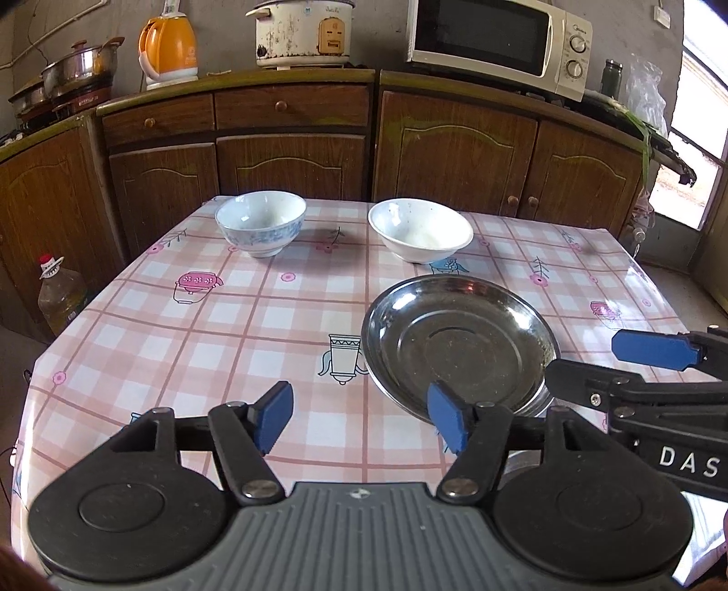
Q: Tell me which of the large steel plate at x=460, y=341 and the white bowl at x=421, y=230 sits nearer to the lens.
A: the large steel plate
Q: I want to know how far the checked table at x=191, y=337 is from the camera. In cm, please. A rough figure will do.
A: 34 cm
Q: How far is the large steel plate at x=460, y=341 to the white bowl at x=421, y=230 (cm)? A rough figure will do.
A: 23 cm
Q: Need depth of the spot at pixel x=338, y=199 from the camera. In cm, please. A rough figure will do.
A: 80 cm
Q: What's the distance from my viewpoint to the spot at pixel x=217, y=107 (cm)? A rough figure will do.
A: 64 cm
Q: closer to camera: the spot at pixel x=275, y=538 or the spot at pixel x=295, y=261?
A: the spot at pixel x=275, y=538
